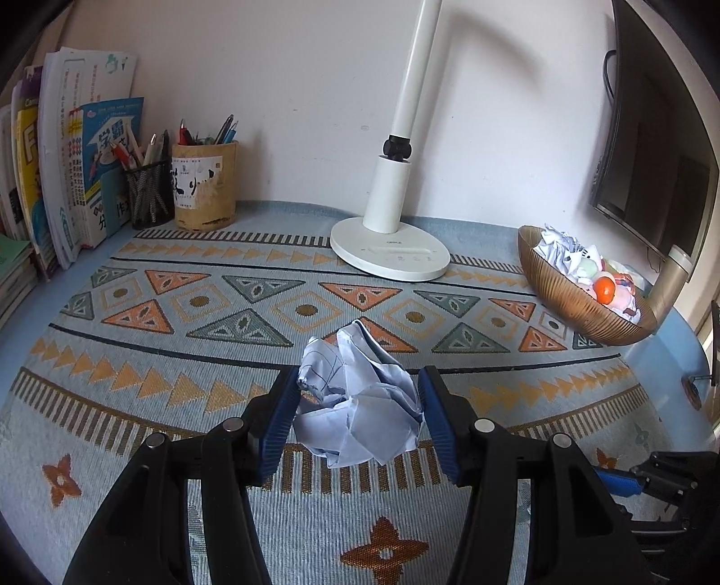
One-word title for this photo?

Gripping

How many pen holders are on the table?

There are two pen holders.

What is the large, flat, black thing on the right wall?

A TV or monitor screen

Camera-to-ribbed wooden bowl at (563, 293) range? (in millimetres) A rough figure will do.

245

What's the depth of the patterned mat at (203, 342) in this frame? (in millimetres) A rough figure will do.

186

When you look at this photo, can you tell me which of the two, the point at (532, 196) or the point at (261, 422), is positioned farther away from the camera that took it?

point at (532, 196)

